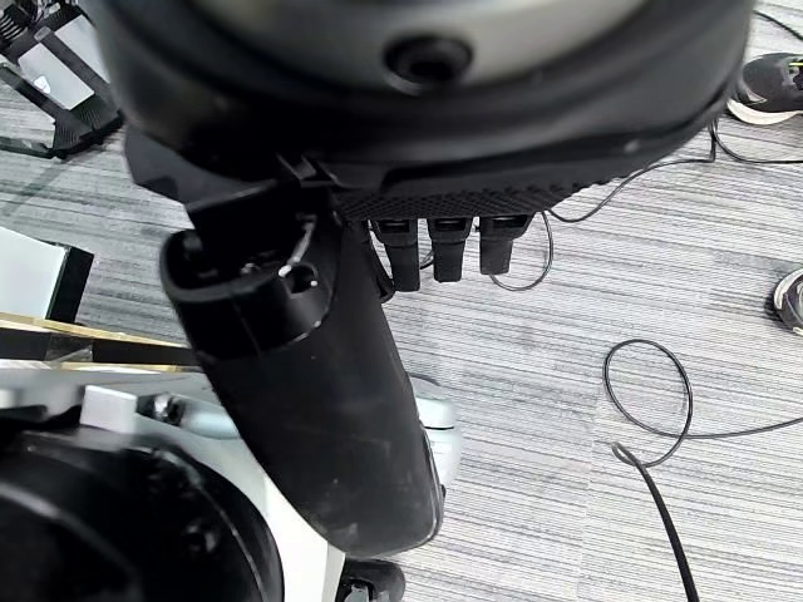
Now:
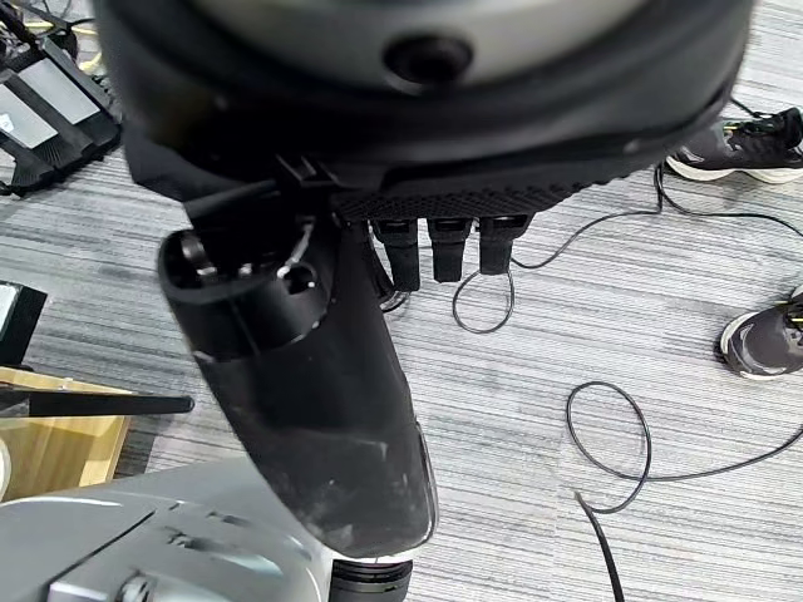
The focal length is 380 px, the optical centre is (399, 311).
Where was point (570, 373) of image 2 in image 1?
[609, 330]
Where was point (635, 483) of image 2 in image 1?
[673, 440]
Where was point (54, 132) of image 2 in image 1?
[91, 92]
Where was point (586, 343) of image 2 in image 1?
[627, 299]
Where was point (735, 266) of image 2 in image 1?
[793, 218]
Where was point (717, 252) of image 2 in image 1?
[773, 203]
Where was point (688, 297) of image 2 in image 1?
[739, 251]
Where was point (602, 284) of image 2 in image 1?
[647, 237]
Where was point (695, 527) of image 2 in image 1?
[733, 484]
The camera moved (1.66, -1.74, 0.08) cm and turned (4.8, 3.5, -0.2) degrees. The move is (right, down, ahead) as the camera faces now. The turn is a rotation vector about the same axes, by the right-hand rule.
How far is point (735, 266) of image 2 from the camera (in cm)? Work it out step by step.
Match in image 1: (793, 218)
Lens distortion: small
Corrected for the turn = (793, 218) rotated by (-4.8, -3.5, 0.2) degrees = (742, 257)
Disparity in y = 257 - 266 = -9 px, too small to triangulate
Depth by eye ≈ 63.6 cm
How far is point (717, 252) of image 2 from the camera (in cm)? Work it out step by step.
Match in image 1: (773, 203)
Lens distortion: small
Corrected for the turn = (773, 203) rotated by (-4.8, -3.5, 0.2) degrees = (724, 243)
Disparity in y = 243 - 252 = -9 px, too small to triangulate
Depth by eye ≈ 64.3 cm
